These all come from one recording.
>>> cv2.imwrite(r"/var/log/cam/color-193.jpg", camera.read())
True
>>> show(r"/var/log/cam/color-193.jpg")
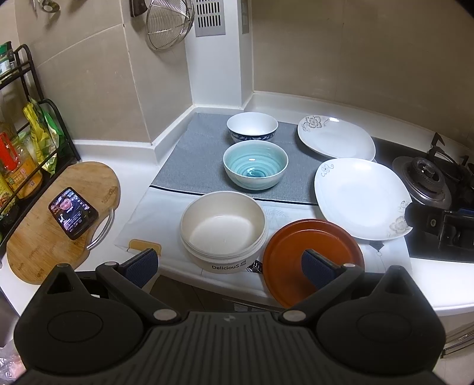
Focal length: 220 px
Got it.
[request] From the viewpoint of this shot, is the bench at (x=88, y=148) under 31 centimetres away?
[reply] No
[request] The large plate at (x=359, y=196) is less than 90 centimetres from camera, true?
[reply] Yes
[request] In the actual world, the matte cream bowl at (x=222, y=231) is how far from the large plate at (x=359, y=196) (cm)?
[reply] 27.1 centimetres
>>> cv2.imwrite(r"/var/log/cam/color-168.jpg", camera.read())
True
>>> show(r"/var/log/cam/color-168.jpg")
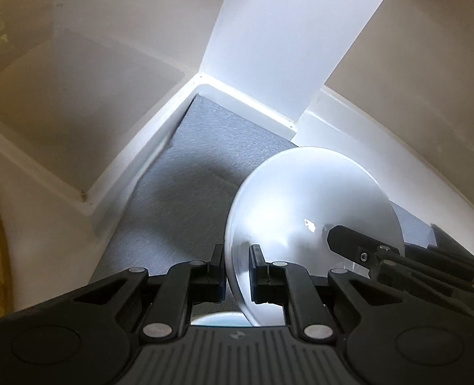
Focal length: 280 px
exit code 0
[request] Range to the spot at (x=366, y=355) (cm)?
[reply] 4.9 centimetres
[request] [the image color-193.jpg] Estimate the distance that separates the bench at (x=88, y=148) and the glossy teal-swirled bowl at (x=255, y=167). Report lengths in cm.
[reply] 46.0 centimetres
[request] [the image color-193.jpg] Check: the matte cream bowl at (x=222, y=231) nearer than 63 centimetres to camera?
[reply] Yes
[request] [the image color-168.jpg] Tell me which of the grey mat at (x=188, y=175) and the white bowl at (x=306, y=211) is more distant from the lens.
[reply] The grey mat
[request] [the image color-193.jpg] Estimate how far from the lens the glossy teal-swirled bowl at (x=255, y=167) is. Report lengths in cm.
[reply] 45.2 centimetres
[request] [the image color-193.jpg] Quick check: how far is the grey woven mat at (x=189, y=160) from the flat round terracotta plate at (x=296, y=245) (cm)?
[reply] 30.5 centimetres
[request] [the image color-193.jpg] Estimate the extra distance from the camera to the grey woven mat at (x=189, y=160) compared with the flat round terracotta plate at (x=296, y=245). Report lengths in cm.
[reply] 17.9 centimetres
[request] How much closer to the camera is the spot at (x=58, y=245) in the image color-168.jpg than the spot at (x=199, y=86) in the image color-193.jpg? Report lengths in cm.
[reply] 33.7 centimetres
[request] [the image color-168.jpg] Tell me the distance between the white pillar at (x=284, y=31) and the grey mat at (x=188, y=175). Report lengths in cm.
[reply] 19.2 centimetres
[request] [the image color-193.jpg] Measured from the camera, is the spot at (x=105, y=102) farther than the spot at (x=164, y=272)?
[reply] Yes
